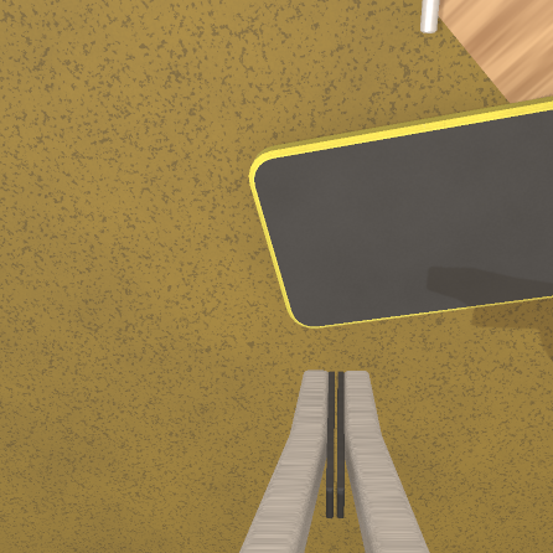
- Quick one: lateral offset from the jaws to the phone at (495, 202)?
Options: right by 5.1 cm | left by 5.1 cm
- right by 5.1 cm
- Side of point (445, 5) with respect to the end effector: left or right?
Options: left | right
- right
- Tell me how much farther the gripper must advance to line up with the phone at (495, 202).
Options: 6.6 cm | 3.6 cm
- 6.6 cm
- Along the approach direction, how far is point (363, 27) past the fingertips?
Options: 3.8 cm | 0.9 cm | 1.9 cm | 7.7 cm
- 7.7 cm
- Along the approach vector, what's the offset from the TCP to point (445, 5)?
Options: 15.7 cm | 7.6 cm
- 7.6 cm
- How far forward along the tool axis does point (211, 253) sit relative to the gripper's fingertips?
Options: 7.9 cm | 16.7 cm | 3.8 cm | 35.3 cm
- 7.9 cm
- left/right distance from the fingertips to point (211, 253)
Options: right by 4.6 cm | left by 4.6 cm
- left by 4.6 cm
